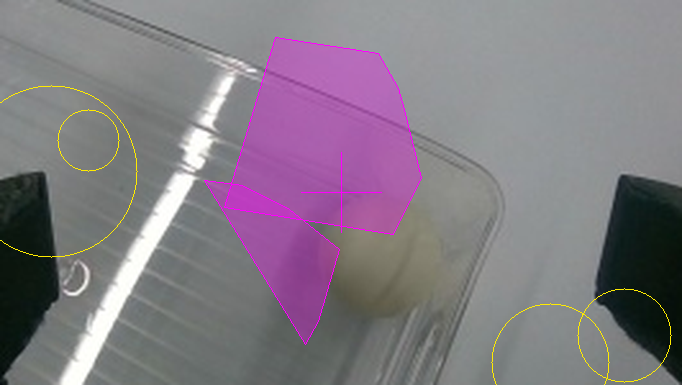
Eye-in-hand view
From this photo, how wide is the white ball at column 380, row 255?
Somewhere near 0.038 metres.
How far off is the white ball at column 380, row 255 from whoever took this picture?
Estimated at 0.171 metres.
